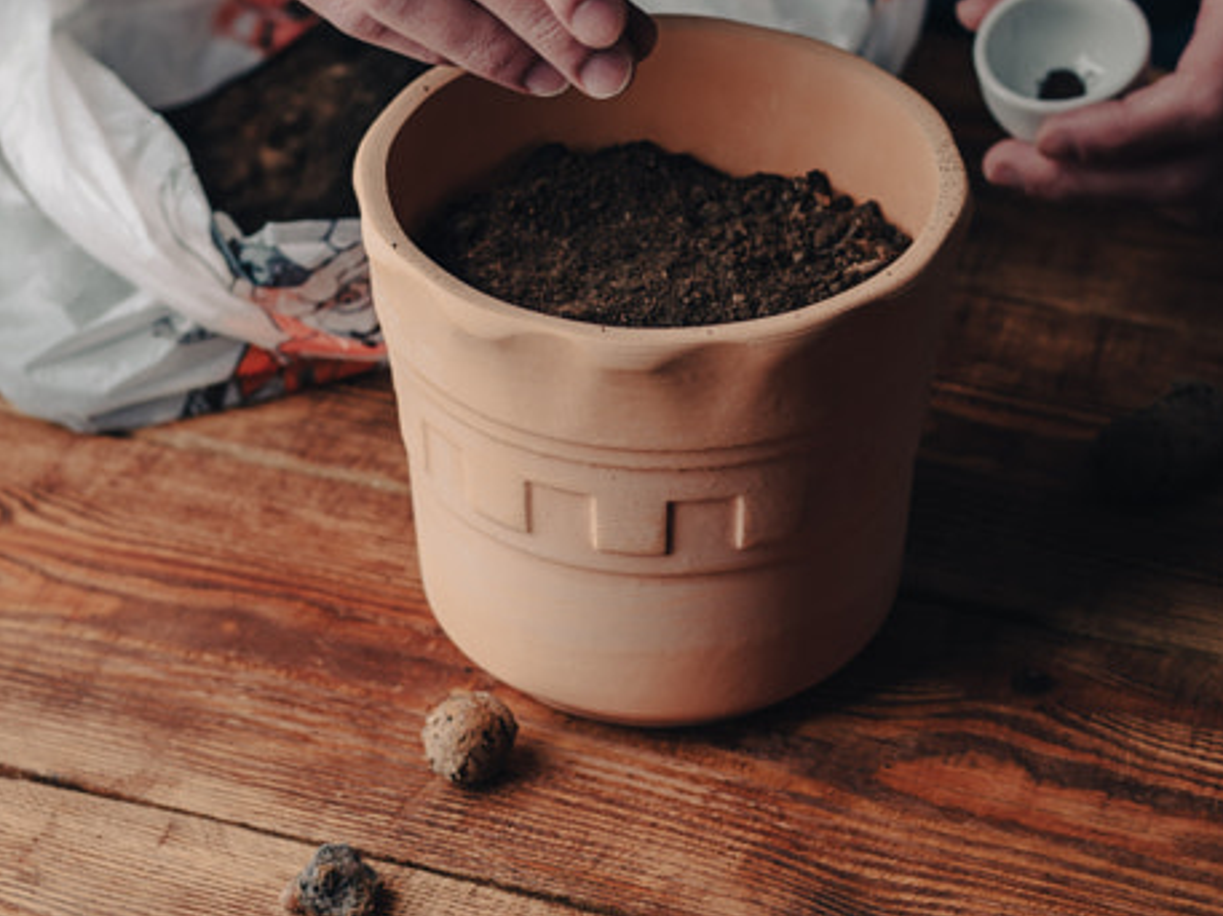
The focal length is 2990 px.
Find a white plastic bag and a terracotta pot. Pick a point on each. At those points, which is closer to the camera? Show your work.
White plastic bag: pixel (183, 17), depth ≈ 89.3 cm
Terracotta pot: pixel (667, 429), depth ≈ 67.1 cm
Depths: 67.1 < 89.3
Answer: terracotta pot
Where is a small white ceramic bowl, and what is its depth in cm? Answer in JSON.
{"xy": [1058, 49], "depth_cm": 85.7}
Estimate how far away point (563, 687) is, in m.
0.724
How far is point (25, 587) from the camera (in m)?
0.762
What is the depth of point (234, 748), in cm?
72.2
